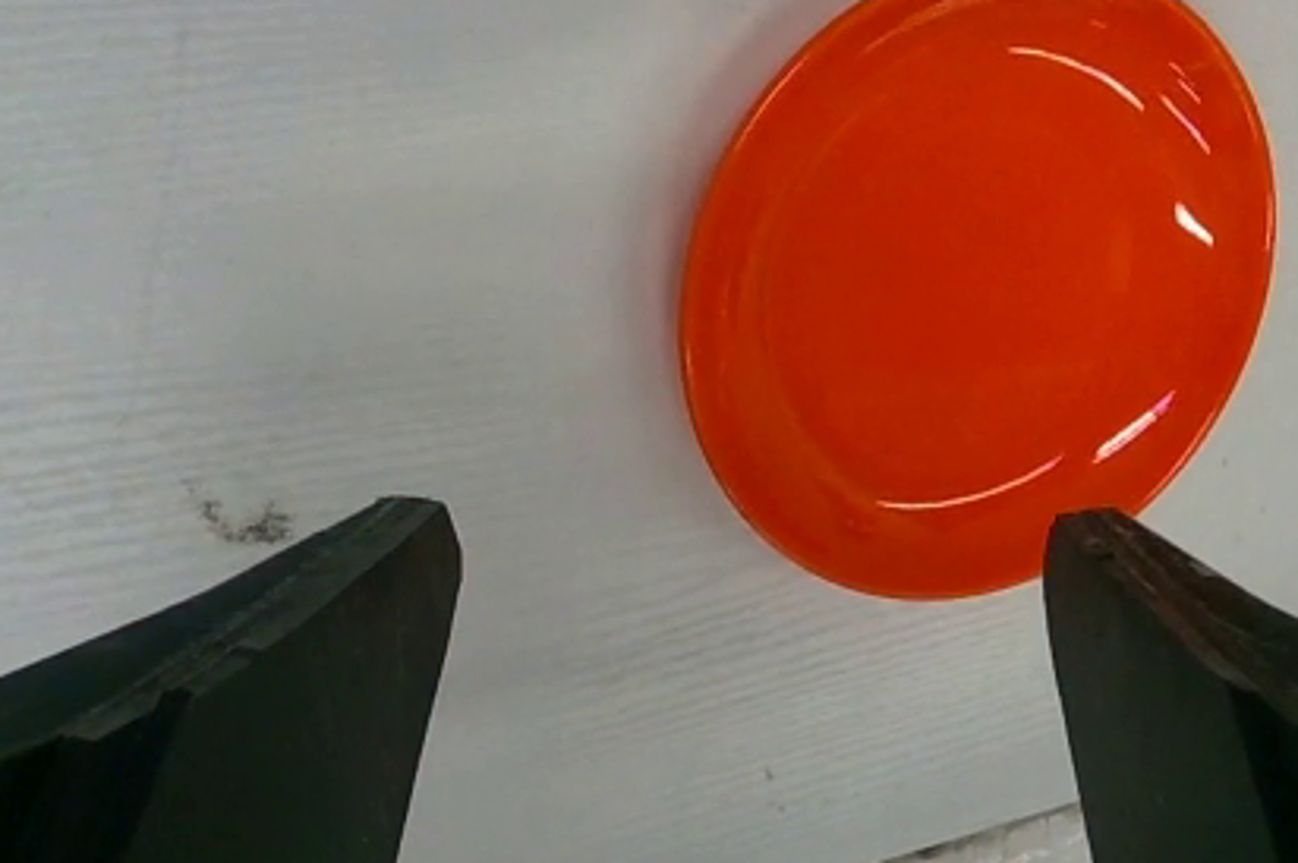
Which side edge, right or left, could the red-orange plate at x=981, y=259 reach with the shorter sideways trip?
1: right
2: left
1
Which image direction, left or right, takes a centred tool toward the red-orange plate at x=981, y=259?
1: right
2: left
1
